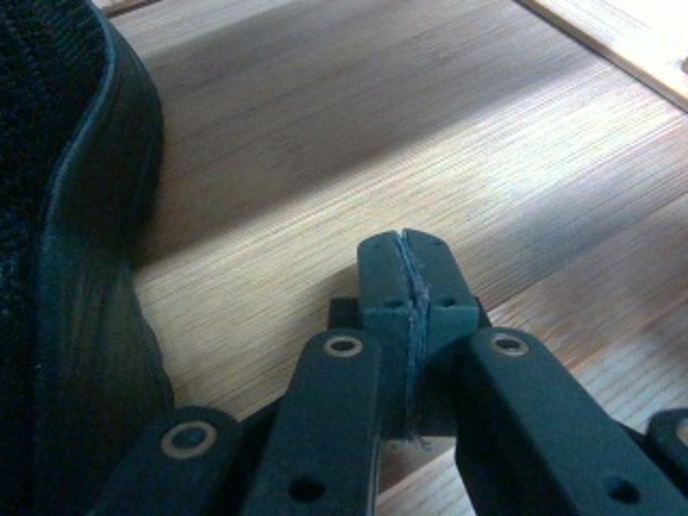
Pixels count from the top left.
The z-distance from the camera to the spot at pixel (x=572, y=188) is 0.13 meters.
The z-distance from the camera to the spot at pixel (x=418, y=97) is 0.15 meters.
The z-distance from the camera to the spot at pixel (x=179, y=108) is 0.16 meters.
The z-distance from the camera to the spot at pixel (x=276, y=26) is 0.18 meters.
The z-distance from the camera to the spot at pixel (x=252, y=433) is 0.06 meters.
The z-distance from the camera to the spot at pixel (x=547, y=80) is 0.15 meters.
